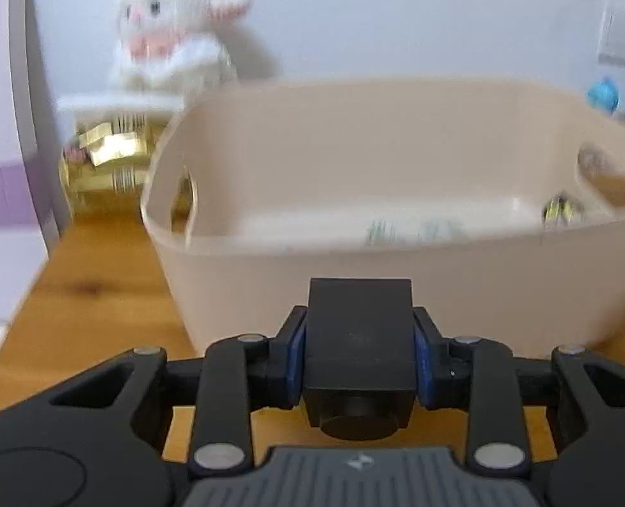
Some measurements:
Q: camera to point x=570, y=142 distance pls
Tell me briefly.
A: Depth: 33.0 centimetres.
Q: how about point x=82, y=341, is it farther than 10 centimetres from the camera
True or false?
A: true
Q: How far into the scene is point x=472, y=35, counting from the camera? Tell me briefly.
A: The depth is 54.9 centimetres.
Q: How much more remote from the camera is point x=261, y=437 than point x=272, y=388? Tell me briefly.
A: Estimated 14.6 centimetres.
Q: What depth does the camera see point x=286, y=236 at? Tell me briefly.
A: 38.6 centimetres.
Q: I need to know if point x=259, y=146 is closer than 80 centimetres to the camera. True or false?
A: true
